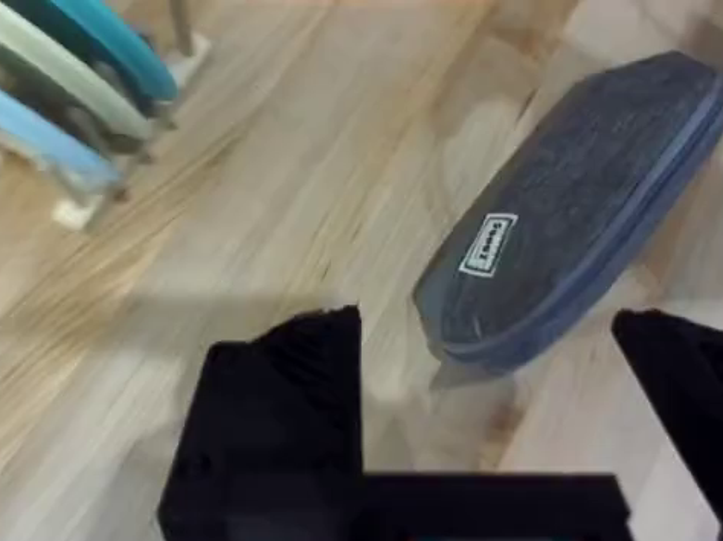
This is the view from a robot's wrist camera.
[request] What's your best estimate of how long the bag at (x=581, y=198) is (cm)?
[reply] 21.8 cm
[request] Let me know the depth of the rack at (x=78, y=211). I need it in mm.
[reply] 276 mm
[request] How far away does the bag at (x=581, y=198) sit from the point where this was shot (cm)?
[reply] 27.5 cm
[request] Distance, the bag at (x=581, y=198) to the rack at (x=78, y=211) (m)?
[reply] 0.249 m
